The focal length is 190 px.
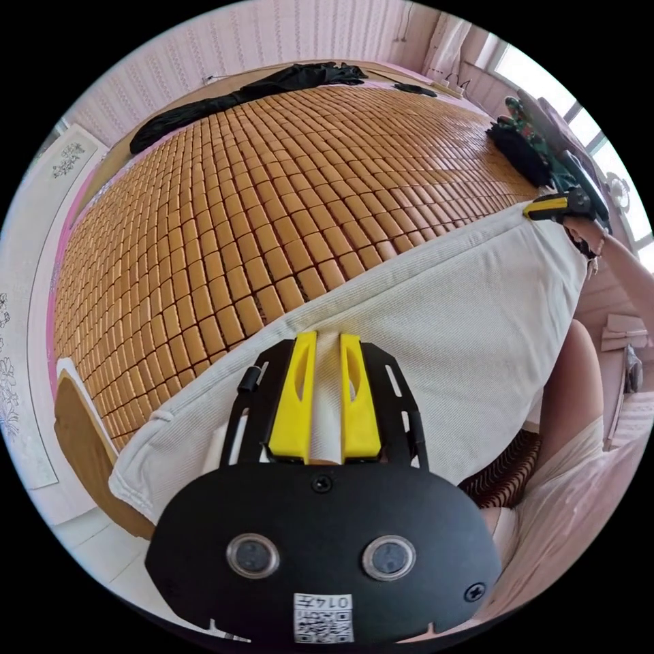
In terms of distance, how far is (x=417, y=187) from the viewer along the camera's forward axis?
0.263 m

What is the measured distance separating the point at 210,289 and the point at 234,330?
2.64 inches

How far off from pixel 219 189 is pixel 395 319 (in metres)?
0.346

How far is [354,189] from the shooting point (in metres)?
0.250

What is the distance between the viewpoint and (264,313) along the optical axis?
0.698 feet

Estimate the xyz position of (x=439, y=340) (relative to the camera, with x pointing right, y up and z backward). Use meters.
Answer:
(0.119, -0.009, -0.189)

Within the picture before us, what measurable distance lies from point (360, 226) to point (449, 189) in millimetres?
242

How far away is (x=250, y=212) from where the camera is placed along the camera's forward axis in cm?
23.4

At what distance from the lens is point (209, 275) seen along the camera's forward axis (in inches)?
8.60

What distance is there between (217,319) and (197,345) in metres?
0.043

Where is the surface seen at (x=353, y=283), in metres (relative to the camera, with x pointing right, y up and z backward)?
(0.024, 0.050, -0.189)

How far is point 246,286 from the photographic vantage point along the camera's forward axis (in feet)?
0.712

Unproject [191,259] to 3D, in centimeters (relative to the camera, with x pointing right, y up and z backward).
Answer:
(-20.0, 10.6, -22.1)

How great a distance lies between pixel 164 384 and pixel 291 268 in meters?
0.232

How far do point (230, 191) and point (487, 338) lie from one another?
438 mm

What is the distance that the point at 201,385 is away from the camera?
0.515 ft

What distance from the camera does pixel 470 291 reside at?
0.656ft

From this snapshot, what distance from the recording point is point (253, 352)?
6.56 inches
